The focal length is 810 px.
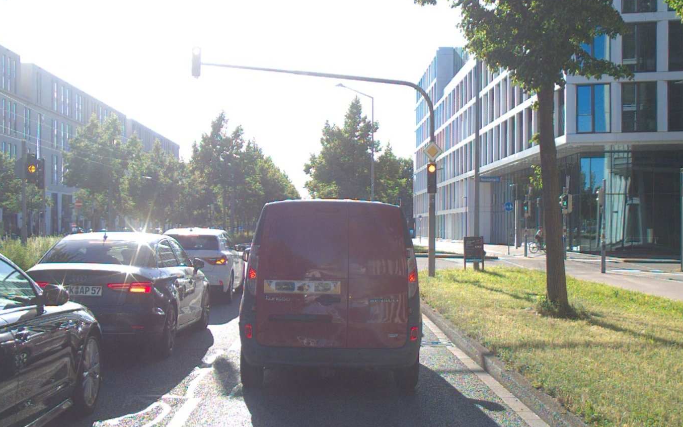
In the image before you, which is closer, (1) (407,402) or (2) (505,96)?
(1) (407,402)

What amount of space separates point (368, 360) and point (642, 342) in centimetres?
466

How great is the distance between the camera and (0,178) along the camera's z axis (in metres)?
78.4

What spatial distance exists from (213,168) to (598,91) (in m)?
33.2

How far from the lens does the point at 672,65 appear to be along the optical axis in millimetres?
48642

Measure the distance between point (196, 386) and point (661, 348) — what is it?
5.49m

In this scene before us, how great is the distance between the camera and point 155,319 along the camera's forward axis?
29.4ft

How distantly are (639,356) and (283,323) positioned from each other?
4329mm

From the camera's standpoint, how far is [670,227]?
52.7 metres

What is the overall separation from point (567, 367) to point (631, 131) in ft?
144

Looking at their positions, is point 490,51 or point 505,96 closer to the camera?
point 490,51

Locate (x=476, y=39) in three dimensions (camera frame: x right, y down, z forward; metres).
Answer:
(2.54, -3.11, 15.23)

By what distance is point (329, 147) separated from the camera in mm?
69002

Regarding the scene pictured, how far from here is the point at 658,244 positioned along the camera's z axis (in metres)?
52.9

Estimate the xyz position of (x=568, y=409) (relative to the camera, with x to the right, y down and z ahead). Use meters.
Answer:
(1.83, 1.51, 6.52)

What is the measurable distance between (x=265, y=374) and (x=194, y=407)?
36.2 inches

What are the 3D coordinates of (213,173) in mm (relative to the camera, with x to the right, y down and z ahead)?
(-10852, -3213, 69229)

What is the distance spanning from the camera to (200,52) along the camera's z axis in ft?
76.3

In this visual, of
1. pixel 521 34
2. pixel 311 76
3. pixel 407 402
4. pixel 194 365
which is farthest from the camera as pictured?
pixel 311 76

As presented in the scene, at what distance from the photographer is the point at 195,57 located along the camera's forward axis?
2324 cm

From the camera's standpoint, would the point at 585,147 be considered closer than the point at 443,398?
No

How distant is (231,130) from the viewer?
68625mm

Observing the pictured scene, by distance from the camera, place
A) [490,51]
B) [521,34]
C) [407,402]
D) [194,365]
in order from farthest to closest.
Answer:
[490,51]
[521,34]
[194,365]
[407,402]
